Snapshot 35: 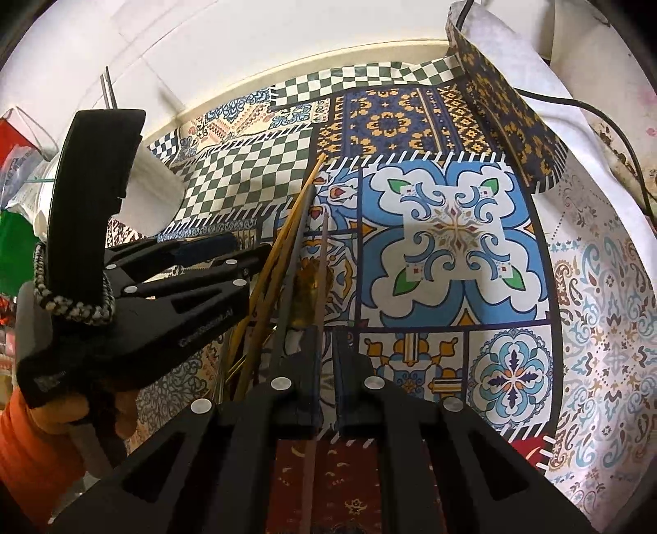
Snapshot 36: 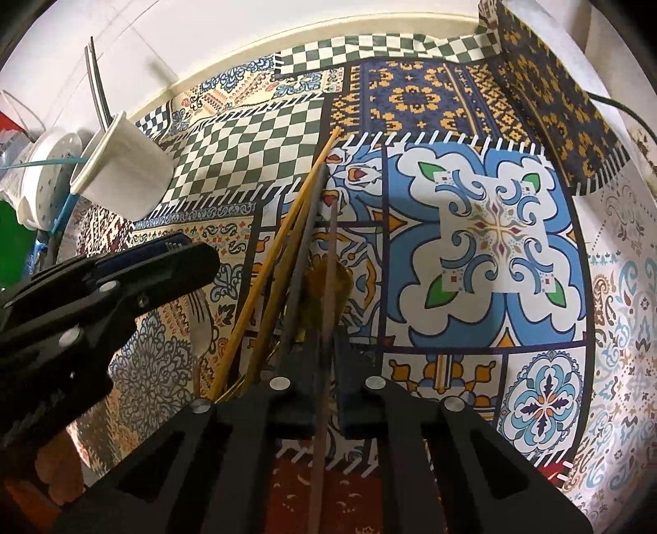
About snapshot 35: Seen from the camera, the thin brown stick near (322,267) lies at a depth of 173 millimetres.
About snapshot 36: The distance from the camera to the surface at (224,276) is 163 millimetres.
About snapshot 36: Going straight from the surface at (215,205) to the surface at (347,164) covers 106 millimetres.
